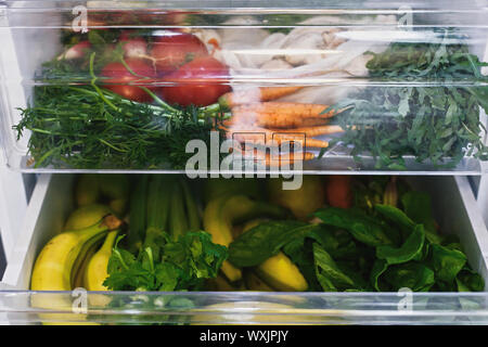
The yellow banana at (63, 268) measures 4.3 centimetres across.
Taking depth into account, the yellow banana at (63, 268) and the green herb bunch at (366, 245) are 33.4 centimetres apart.
